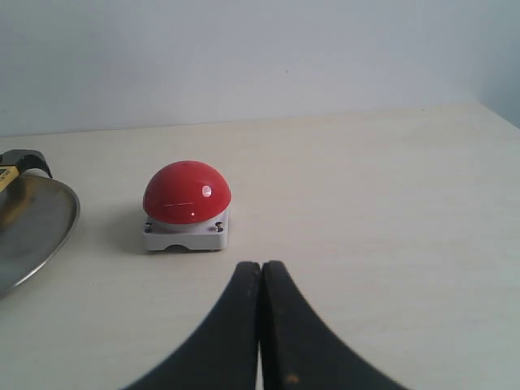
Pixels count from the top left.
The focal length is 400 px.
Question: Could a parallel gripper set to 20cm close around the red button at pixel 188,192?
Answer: yep

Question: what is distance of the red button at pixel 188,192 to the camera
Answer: Seen from the camera, the red button at pixel 188,192 lies at a depth of 382mm.

